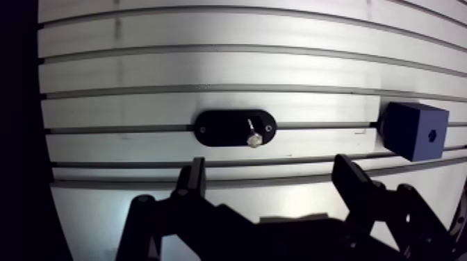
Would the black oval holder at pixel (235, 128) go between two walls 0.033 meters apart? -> Nope.
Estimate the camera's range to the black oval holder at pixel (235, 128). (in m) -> 0.329 meters.
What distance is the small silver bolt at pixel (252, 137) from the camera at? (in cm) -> 29.3 centimeters.
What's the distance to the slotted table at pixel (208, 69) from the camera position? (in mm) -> 319 millimeters.
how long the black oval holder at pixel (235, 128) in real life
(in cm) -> 10.8 centimeters.
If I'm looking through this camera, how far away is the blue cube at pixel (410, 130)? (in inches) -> 12.0 inches.
